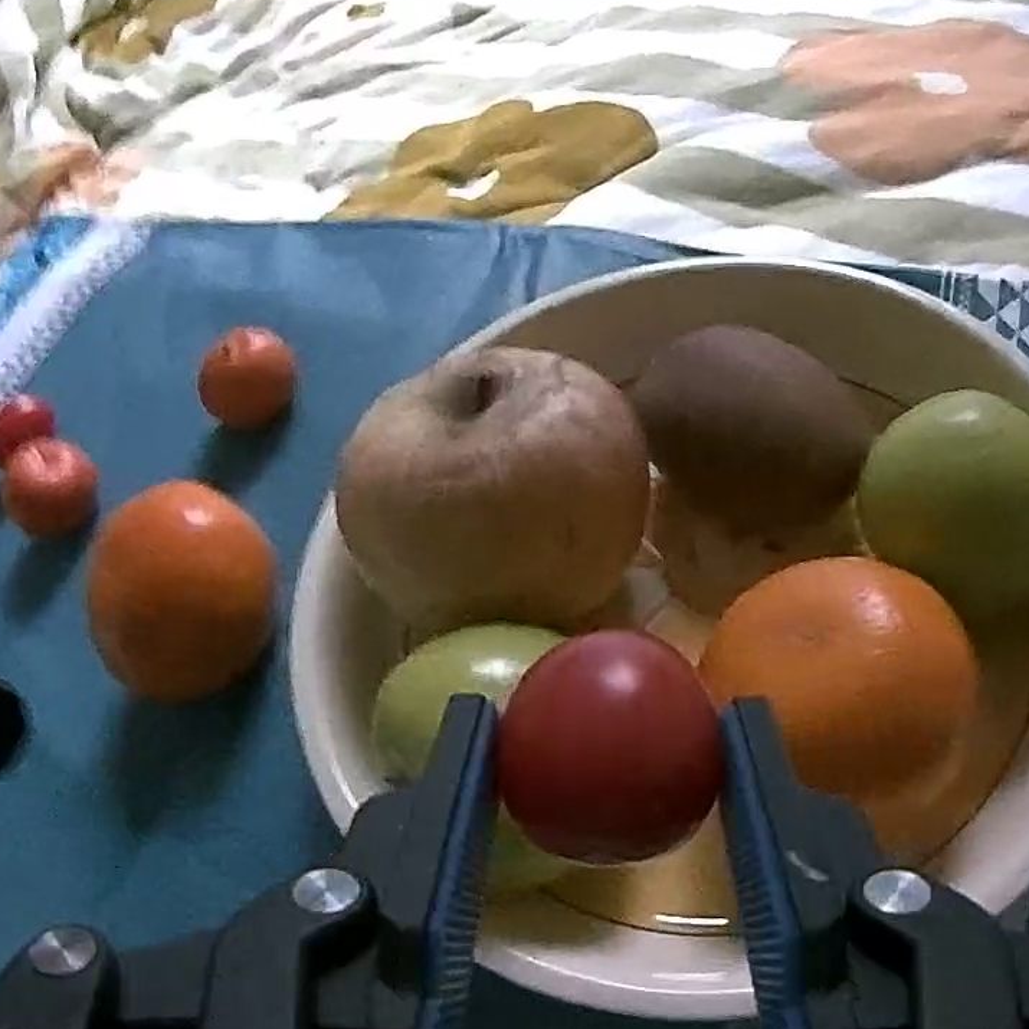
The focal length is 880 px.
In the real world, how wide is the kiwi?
0.049 m
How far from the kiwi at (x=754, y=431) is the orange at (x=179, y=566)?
0.149 m
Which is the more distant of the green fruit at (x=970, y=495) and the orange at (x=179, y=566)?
the orange
